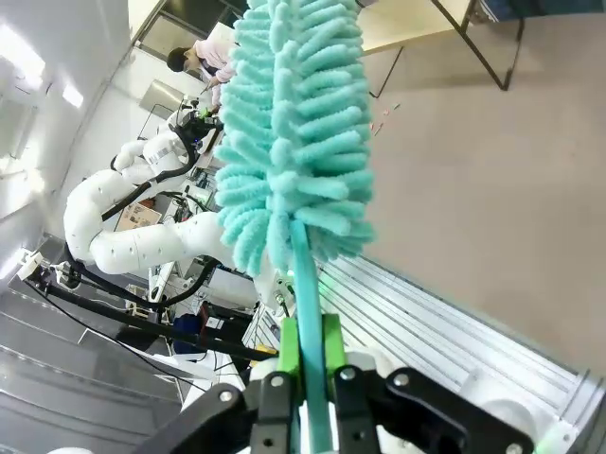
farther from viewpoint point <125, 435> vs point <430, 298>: point <125, 435>
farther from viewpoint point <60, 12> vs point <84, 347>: point <84, 347>
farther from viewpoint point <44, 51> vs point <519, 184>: point <44, 51>
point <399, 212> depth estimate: 0.64 m
